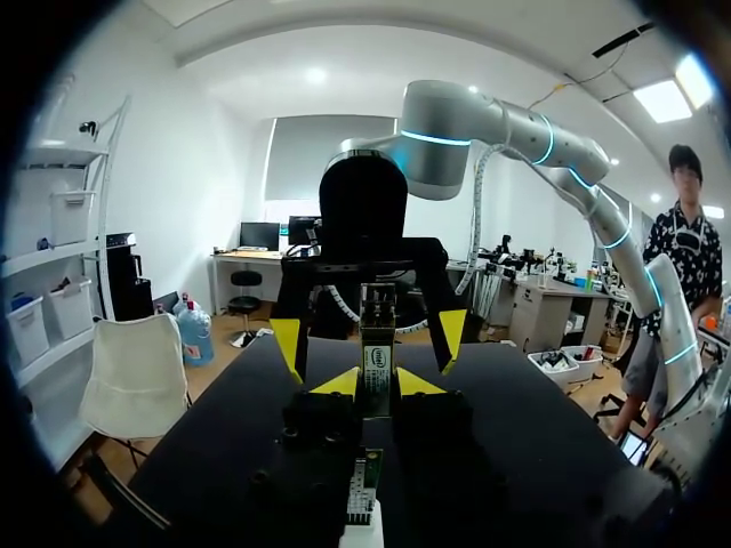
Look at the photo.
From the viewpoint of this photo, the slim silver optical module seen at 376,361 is 10.5 cm away.
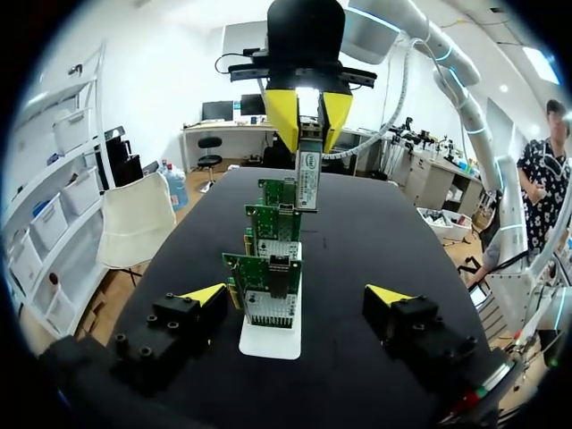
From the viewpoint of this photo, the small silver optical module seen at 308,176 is 11.1 cm away.
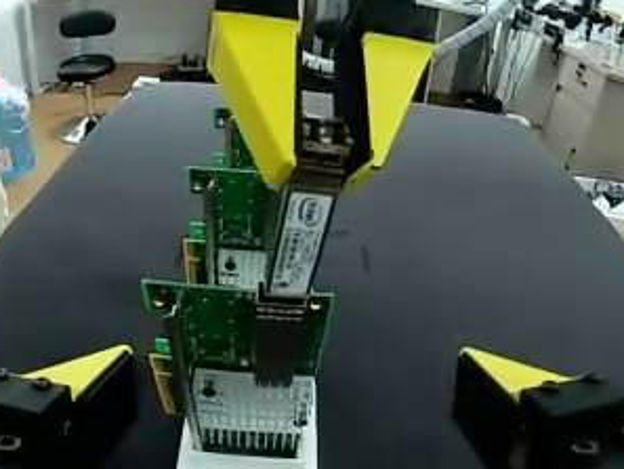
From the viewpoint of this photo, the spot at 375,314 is 34.4 cm away.
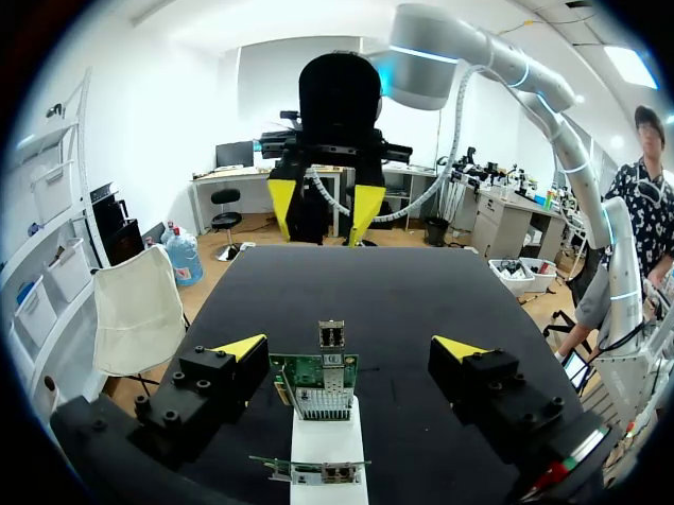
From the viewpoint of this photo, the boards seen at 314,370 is 14.9 cm away.
